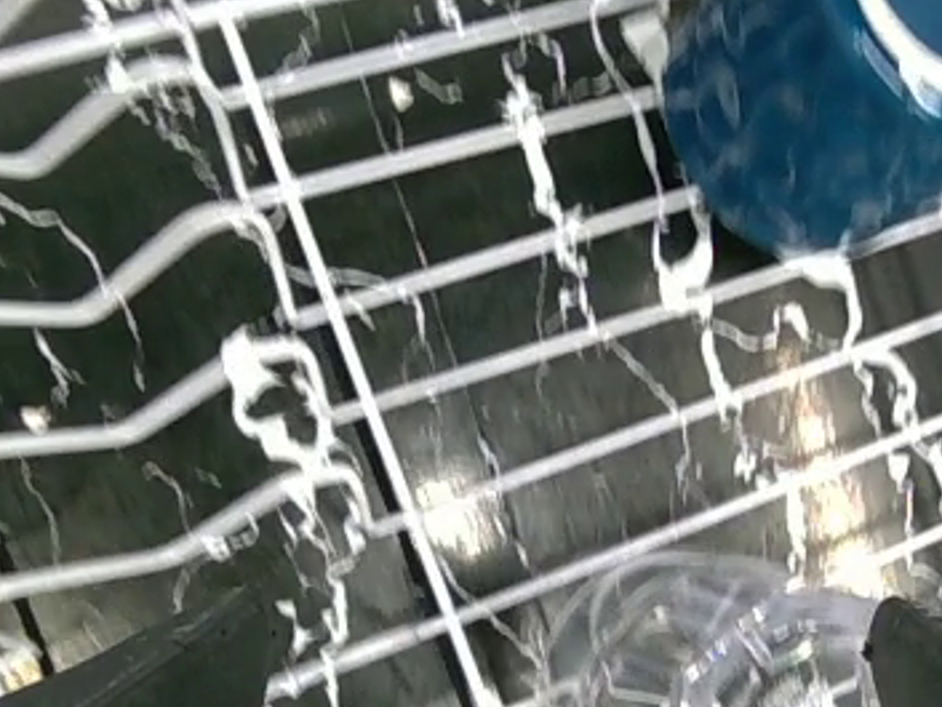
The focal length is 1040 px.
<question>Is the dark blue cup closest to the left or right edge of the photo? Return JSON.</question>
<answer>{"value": "right"}</answer>
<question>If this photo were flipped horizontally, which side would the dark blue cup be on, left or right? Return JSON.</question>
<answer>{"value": "left"}</answer>
